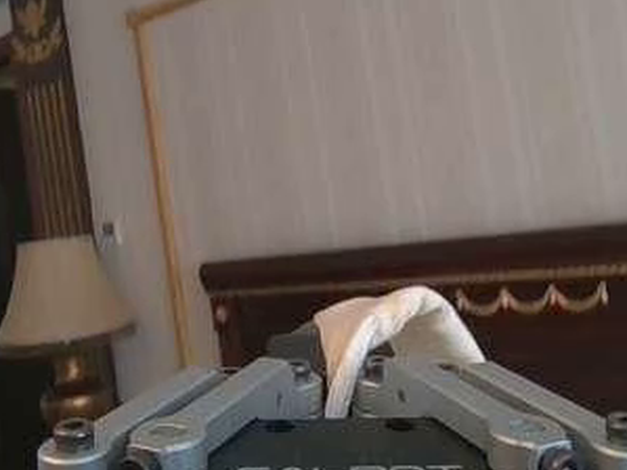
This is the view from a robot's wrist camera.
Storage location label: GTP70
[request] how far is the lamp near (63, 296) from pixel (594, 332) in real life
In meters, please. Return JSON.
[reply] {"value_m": 1.49}
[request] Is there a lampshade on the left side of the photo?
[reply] Yes, there is a lampshade on the left side.
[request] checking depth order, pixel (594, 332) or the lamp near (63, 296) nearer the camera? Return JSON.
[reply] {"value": "pixel (594, 332)"}
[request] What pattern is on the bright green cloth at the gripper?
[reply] The cloth at the gripper is white or cream, not bright green.
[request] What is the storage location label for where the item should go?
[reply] The storage location label is GTP70.
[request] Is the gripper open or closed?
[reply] Mostly closed, gripping fabric
